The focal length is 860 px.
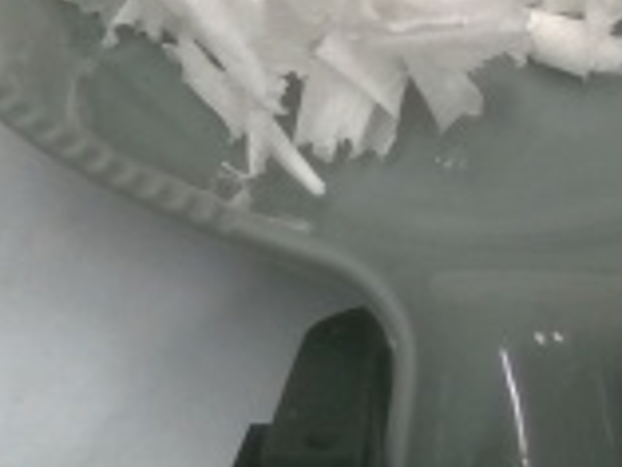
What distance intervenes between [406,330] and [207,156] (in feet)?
0.118

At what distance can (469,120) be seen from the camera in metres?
0.112

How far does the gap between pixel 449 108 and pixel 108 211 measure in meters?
0.050

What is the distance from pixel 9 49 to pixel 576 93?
70 millimetres

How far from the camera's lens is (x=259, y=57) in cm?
10.4

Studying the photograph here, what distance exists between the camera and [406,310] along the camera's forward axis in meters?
0.079

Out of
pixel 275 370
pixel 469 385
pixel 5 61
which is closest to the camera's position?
pixel 469 385

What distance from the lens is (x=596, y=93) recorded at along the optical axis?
117 mm

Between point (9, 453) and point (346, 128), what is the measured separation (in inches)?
2.32

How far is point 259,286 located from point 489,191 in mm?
33

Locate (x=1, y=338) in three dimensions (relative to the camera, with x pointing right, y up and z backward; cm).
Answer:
(-4.0, -1.4, -11.8)

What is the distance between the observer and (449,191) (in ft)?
0.349

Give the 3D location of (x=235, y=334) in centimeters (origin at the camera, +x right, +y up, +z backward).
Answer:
(-1.0, -1.4, -12.0)

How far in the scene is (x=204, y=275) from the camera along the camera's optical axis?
122 mm

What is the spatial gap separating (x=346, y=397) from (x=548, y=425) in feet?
0.060

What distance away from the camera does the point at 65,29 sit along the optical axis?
0.106 metres

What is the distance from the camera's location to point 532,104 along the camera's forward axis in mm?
115

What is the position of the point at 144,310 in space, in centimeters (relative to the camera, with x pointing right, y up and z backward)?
(-2.2, -1.1, -12.1)

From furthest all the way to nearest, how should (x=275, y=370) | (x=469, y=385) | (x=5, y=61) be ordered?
(x=275, y=370), (x=5, y=61), (x=469, y=385)

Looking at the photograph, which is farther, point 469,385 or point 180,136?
point 180,136

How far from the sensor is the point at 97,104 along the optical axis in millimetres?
102

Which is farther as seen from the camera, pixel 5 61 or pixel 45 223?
pixel 45 223

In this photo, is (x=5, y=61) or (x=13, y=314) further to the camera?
(x=13, y=314)
